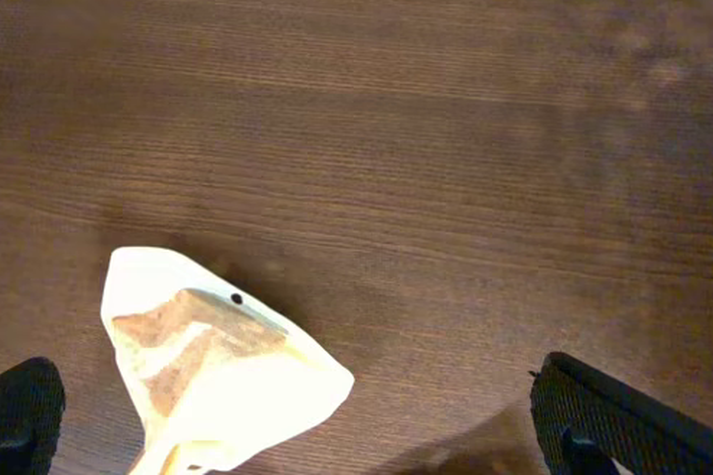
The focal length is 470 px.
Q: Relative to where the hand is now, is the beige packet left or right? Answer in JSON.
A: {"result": "left"}
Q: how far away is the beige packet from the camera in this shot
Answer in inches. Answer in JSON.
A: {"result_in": 9.3}
